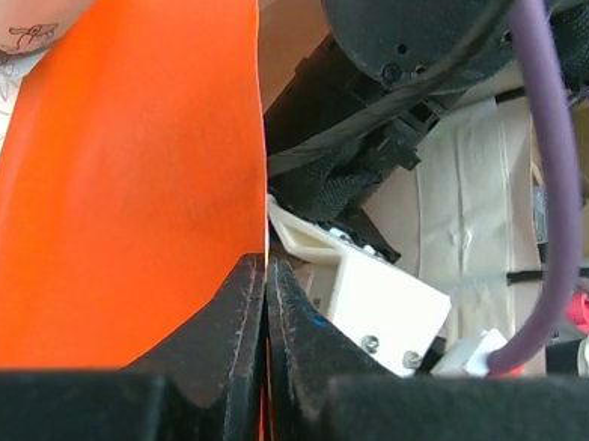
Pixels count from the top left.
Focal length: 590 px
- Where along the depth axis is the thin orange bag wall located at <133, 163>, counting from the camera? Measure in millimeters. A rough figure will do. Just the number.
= 205
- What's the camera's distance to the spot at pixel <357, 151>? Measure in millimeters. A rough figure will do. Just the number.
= 223
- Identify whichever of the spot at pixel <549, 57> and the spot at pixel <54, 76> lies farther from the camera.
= spot at pixel <54, 76>
